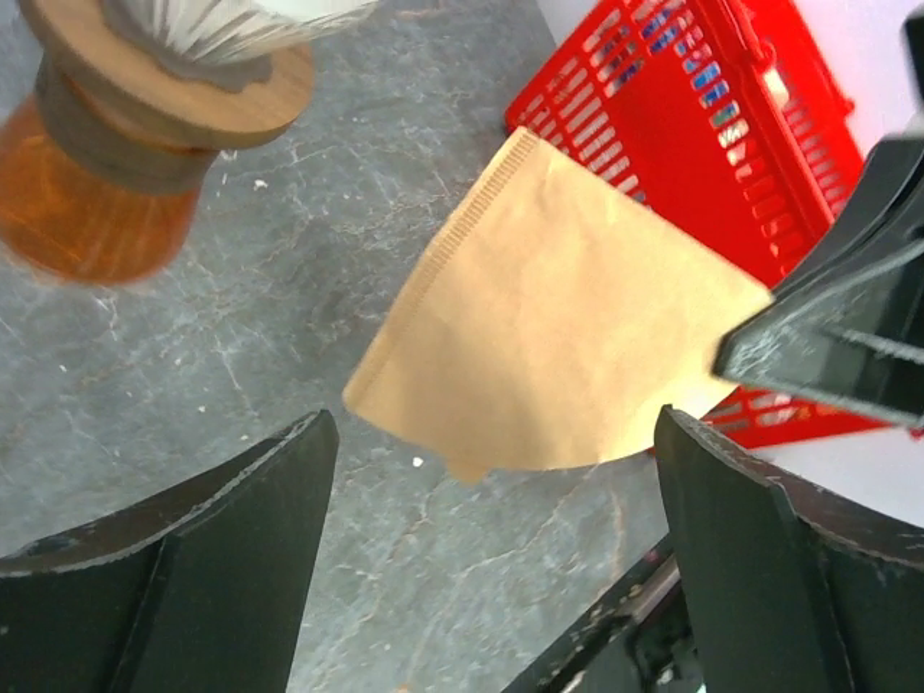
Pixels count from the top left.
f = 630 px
what depth is the round wooden collar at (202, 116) at
(Unit: inches) 8.4 inches
Sideways adjustment for the round wooden collar (inches)? 4.0 inches to the left
How much lateral travel brings the tool tip in line with the white filter at (220, 32) (inches)? 3.4 inches to the left
What forward distance along the tool axis separates the fingertips from the basket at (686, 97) (inches)? 15.0 inches
